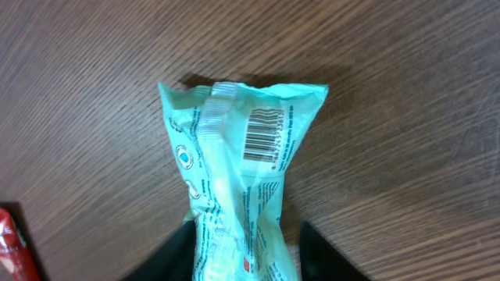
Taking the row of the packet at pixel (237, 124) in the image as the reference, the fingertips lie below it.
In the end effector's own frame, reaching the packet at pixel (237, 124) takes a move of 0.4 cm left, 3.7 cm up and 1.6 cm forward.
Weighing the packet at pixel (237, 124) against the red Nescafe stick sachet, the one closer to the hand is the packet.
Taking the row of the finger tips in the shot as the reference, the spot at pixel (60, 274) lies below it.
